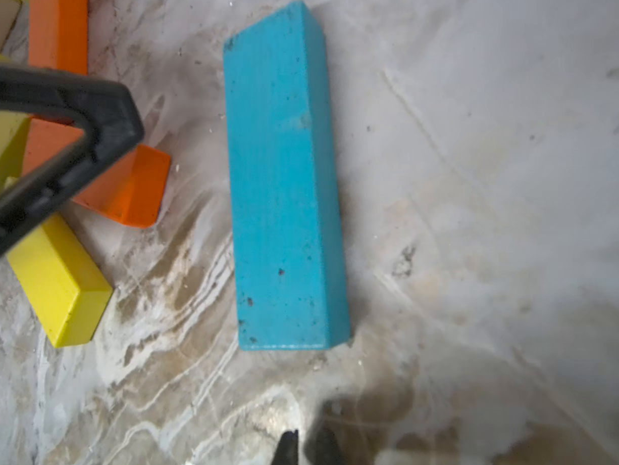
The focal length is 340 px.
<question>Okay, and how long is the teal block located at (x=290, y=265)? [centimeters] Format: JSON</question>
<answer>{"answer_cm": 8.7}</answer>
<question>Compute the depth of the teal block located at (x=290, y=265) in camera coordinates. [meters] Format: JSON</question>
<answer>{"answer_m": 0.089}</answer>
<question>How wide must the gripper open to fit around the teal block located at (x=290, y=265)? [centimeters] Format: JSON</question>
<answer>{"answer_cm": 3.0}</answer>
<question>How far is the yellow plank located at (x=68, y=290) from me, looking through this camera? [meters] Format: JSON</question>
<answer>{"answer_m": 0.139}</answer>
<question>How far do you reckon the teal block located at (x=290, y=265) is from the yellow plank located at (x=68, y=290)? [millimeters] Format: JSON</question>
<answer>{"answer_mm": 107}</answer>
